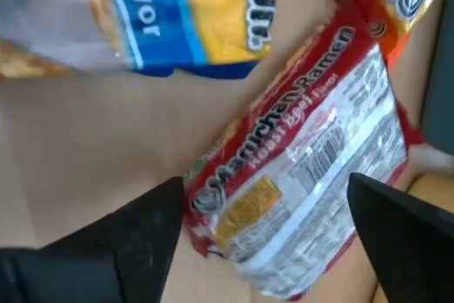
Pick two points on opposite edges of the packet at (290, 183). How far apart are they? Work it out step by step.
Physical size ≈ 11.4 cm
Edges: (223, 256), (388, 79)
Apparent size = √((388 − 223)² + (256 − 79)²) = 242 px
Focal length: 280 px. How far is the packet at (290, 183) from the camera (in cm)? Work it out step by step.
Depth = focal length × physical size ÷ apparent size = 280 × 11.4 ÷ 242 = 13.2 cm
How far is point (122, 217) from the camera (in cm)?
7.2
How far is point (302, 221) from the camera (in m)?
0.128
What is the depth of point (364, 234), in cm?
9.5
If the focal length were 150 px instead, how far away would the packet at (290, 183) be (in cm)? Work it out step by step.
Depth = focal length × physical size ÷ apparent size = 150 × 11.4 ÷ 242 = 7.1 cm
